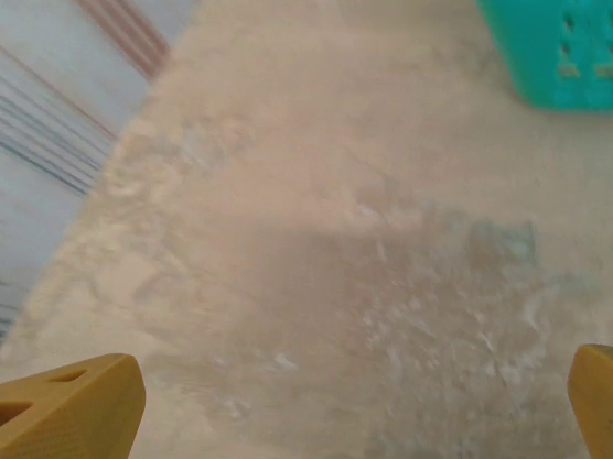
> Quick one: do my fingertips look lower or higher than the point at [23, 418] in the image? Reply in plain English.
The fingertips are higher in the image.
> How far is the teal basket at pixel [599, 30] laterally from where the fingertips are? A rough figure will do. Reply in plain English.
It's 7 cm right.
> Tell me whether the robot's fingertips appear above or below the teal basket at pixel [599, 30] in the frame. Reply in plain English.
The robot's fingertips appear below the teal basket at pixel [599, 30] in the frame.
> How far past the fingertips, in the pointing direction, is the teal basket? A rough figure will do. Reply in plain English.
About 7 cm, forward only.
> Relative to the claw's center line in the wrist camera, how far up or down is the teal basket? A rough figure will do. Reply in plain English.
Looks like 7 cm up.
